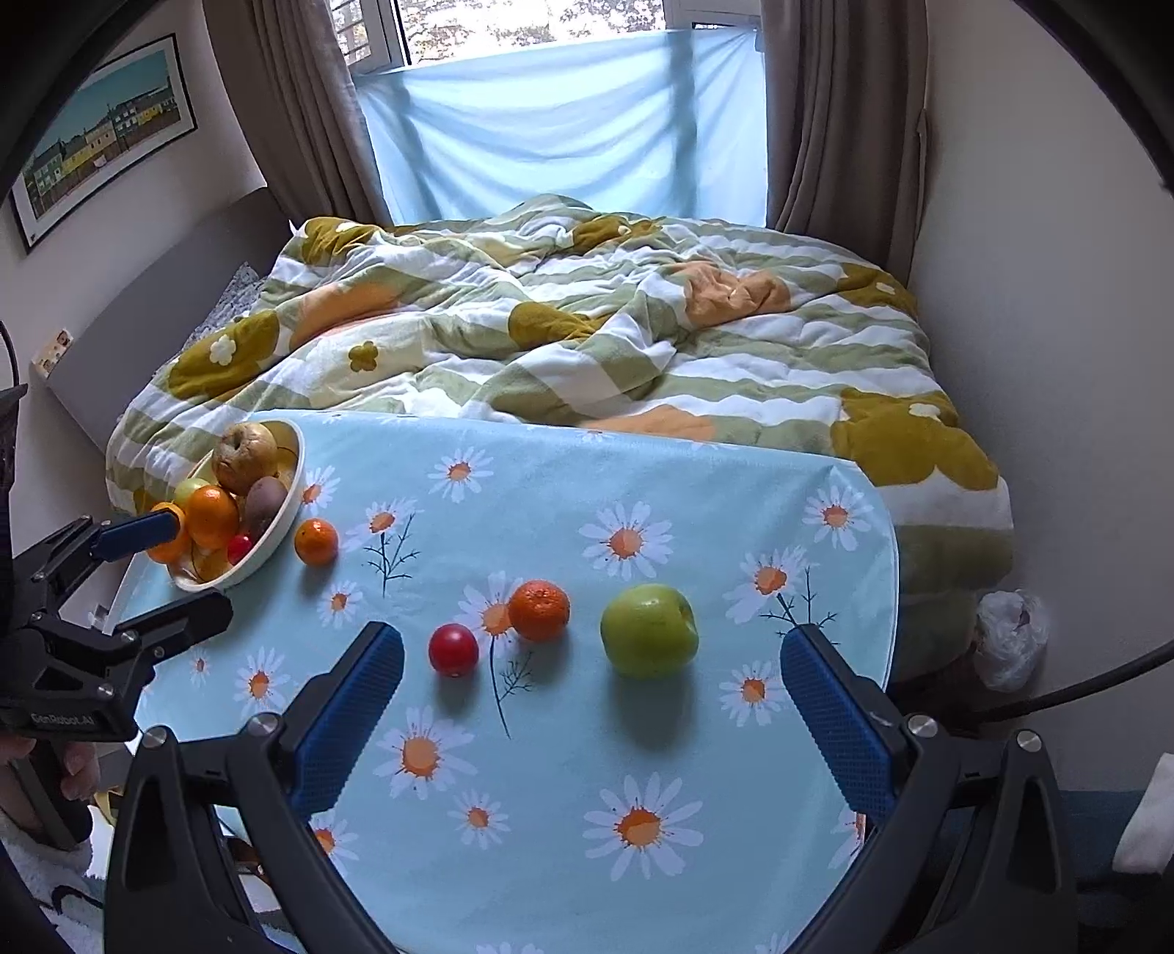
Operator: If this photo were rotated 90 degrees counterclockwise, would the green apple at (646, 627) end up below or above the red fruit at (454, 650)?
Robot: above
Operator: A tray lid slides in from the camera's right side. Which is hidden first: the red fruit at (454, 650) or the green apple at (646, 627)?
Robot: the green apple
